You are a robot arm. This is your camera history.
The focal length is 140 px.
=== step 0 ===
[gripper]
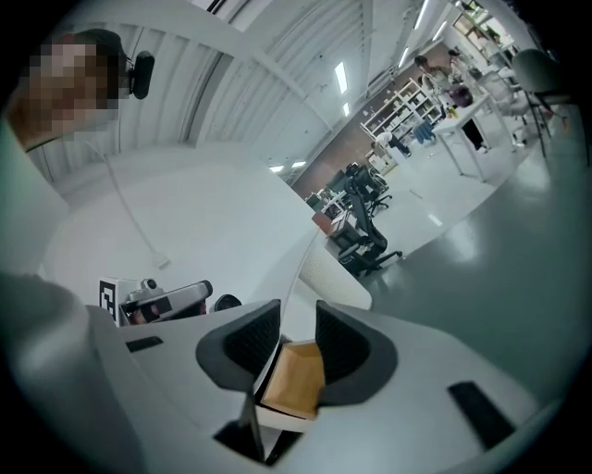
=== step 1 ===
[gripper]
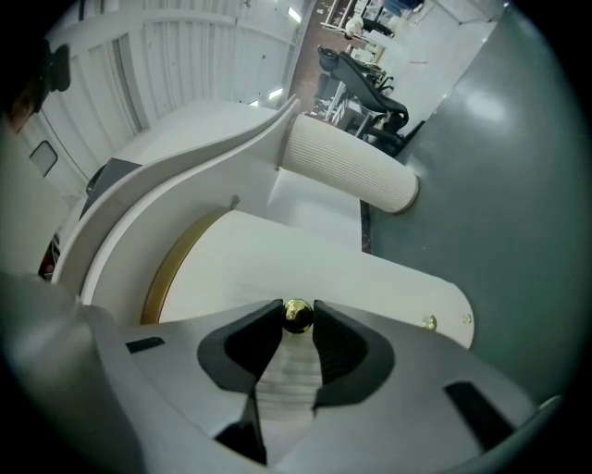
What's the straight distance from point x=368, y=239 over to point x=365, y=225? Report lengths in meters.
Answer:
0.11
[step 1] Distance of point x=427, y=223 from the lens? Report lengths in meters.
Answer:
0.50
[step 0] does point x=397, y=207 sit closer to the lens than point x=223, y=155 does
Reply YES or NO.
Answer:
NO.
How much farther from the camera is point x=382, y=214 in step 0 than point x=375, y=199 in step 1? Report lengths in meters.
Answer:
1.89
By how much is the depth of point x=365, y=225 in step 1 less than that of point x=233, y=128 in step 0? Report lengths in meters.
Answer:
0.81
